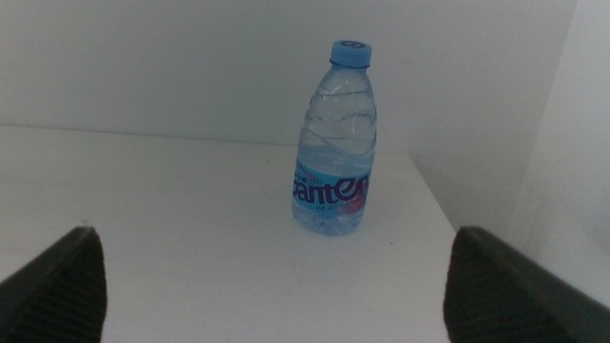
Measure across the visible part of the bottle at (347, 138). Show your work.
Real size ≈ 5.9 cm
Edge pixels: (301, 132), (374, 142)
Apparent size = √((374 − 301)² + (142 − 132)²) = 74 px
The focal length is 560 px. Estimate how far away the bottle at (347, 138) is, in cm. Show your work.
Depth = focal length × real size ÷ apparent size = 560 × 5.9 ÷ 74 = 44.6 cm
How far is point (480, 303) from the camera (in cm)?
10.3
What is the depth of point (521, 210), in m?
0.653
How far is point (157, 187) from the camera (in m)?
0.533
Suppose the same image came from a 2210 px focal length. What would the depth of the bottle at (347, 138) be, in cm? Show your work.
Depth = focal length × real size ÷ apparent size = 2210 × 5.9 ÷ 74 = 176.2 cm
